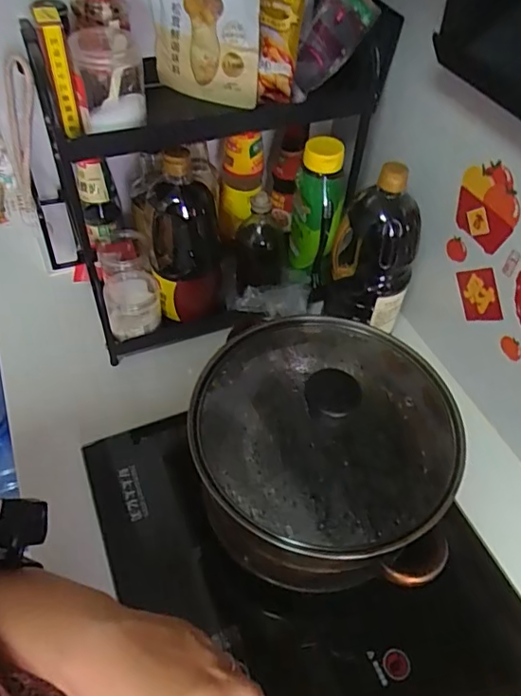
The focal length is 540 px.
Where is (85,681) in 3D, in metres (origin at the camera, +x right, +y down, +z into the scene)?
(-0.105, 0.199, 0.332)

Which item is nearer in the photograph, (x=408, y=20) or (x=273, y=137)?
(x=408, y=20)

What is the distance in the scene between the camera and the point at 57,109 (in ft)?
1.877

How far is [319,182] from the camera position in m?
0.714

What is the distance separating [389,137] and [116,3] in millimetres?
384

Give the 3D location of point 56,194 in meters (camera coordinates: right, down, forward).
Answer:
(-0.287, -0.215, 0.757)

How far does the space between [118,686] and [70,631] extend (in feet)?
0.145

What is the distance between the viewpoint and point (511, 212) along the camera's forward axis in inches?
23.75

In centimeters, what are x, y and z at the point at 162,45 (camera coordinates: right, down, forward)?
(-11.7, -36.3, 63.8)

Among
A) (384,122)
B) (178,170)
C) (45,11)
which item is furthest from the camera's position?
(384,122)

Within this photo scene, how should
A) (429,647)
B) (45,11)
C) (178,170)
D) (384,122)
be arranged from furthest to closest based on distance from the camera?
1. (429,647)
2. (384,122)
3. (178,170)
4. (45,11)

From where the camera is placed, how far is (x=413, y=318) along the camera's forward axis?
962 mm

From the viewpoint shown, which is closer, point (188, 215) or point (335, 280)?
point (188, 215)

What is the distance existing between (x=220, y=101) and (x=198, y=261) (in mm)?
202

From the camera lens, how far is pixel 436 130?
726 mm

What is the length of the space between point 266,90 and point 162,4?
5.95 inches

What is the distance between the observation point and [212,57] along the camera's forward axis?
63.0 centimetres

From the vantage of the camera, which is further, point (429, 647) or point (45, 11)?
point (429, 647)

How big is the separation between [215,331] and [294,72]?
362 millimetres

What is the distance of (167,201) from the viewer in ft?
2.142

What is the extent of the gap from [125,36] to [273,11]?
0.182 metres

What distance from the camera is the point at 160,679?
1.124 feet

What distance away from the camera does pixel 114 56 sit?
0.525m
